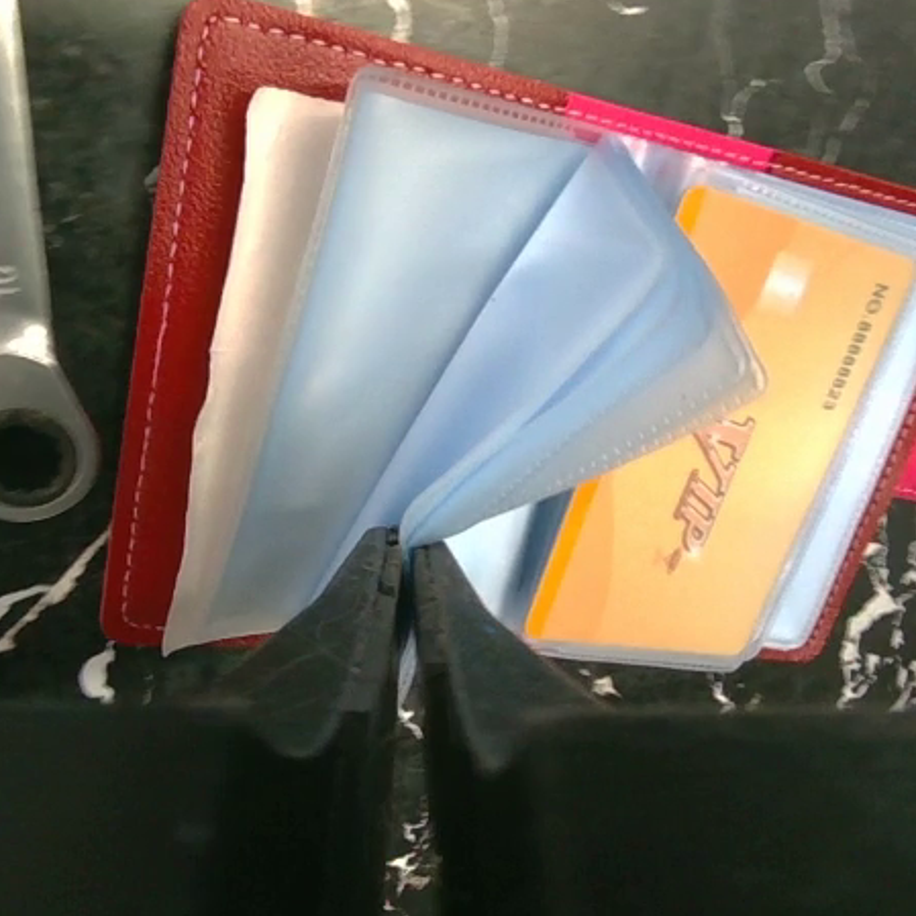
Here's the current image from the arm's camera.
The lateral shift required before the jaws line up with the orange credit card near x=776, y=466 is 0.071m to the right.
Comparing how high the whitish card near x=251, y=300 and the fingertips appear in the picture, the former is higher.
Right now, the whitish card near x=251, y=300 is 0.049m from the gripper tips.
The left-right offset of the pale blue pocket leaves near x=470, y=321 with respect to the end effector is 0.010m to the right.
